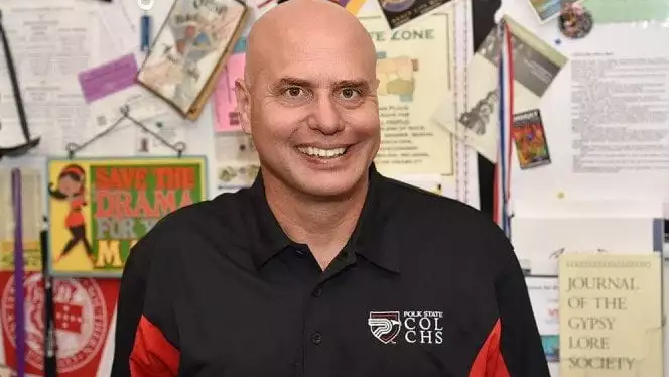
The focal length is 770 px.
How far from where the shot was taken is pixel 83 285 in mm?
1502

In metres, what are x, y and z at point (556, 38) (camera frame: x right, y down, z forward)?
(0.38, -0.26, 1.30)

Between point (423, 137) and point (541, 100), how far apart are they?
212 millimetres

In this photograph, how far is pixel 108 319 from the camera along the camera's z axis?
1.50 meters

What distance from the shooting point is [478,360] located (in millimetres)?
1006

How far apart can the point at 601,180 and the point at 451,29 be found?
37 cm

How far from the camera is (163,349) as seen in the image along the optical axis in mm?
1049

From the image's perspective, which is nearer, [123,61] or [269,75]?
[269,75]

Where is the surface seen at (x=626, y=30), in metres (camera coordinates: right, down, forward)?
(0.49, -0.27, 1.28)

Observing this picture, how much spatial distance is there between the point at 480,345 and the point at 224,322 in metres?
0.34

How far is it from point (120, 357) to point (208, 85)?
1.74 ft

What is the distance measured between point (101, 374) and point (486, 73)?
0.93 m

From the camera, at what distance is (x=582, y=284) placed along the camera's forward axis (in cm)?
130

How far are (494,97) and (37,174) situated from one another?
0.88 meters

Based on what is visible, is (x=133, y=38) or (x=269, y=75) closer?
(x=269, y=75)

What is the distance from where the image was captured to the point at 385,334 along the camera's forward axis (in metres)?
0.99

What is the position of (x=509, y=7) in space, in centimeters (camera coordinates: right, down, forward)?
(30, -31, 132)

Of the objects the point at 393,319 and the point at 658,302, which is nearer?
the point at 393,319

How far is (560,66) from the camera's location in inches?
51.2

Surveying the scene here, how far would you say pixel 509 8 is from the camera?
1.32 metres

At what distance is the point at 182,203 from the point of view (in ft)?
4.71
